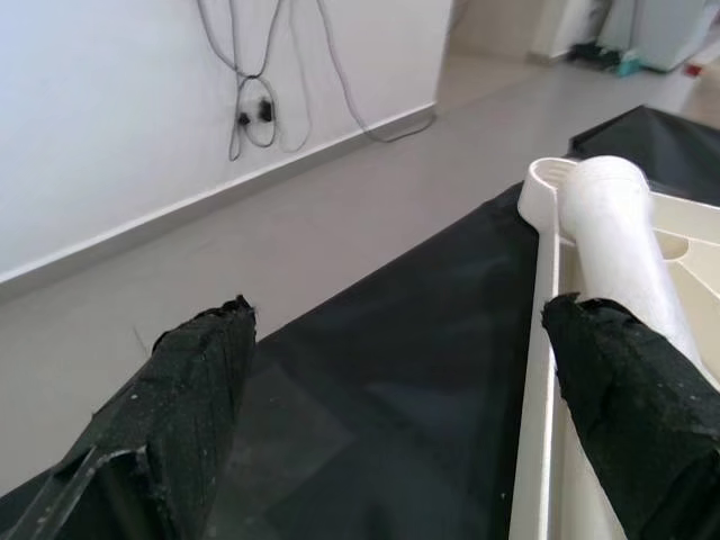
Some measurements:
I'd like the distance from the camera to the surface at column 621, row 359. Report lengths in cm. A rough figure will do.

8 centimeters

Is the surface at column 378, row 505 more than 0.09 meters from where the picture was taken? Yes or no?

yes

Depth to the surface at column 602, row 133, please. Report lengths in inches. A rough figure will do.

20 inches

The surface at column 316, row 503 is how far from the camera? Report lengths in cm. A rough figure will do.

19 centimeters

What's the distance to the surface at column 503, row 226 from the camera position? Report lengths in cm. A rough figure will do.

34 centimeters

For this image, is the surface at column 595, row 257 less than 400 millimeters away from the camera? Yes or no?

yes

